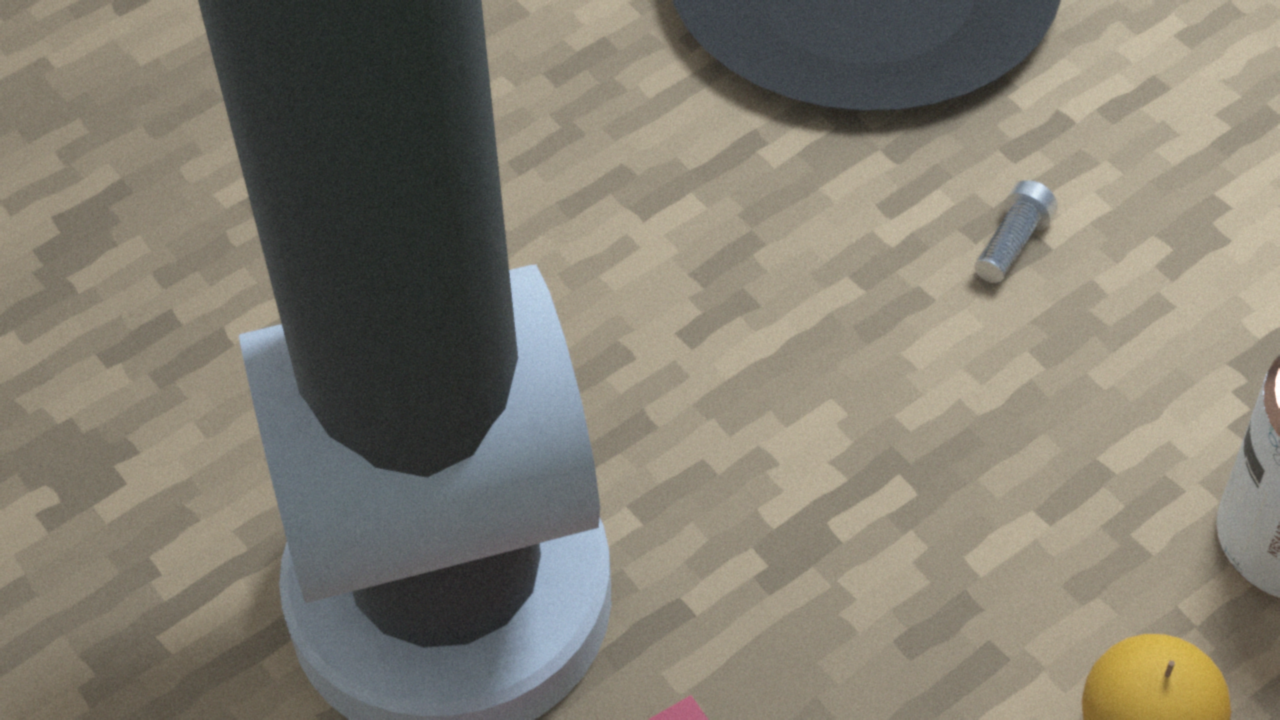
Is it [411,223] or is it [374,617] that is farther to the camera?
[374,617]

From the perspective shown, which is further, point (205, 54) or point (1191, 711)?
point (205, 54)

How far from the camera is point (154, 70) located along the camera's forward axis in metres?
1.17

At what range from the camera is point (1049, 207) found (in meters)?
1.08

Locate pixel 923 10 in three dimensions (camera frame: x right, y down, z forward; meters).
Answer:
(0.154, -0.190, 1.180)

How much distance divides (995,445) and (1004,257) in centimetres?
10.0

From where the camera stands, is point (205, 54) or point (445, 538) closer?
point (445, 538)

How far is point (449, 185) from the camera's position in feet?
2.26

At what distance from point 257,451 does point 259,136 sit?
385 millimetres

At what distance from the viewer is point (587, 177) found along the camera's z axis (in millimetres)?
1120

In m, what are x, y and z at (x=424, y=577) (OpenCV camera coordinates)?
(-0.087, 0.087, 0.875)

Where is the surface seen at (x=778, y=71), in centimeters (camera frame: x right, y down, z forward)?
(7.3, -15.2, 114.3)

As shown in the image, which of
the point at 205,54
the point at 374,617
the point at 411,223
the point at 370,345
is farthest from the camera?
the point at 205,54

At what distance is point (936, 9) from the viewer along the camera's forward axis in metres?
1.18

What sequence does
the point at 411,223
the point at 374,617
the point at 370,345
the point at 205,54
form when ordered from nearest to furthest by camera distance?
the point at 411,223 < the point at 370,345 < the point at 374,617 < the point at 205,54

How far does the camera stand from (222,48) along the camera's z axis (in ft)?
2.10

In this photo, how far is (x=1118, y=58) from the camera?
1162mm

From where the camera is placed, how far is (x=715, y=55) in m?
1.15

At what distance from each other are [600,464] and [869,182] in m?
0.22

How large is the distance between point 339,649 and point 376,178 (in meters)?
0.32

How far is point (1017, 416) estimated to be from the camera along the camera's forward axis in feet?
3.37

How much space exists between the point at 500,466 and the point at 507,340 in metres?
0.05

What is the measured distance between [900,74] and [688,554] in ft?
1.01
